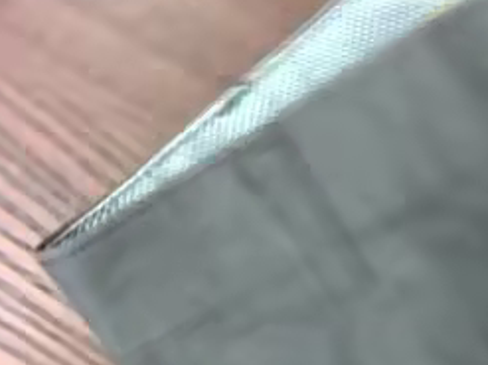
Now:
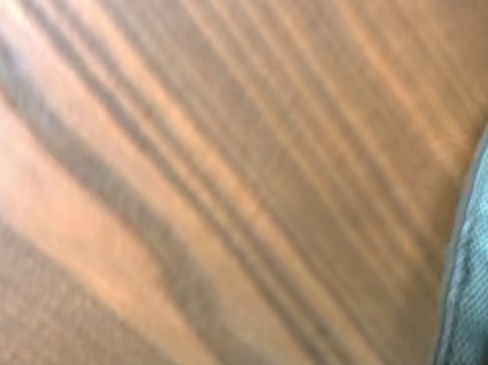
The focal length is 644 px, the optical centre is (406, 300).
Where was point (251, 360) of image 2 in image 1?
out of view
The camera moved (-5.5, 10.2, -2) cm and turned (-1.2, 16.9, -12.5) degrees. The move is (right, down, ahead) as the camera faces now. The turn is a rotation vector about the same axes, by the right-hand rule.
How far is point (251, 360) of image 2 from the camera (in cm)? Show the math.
Match in image 1: out of view, so can't triangulate
Estimated depth: about 24.3 cm
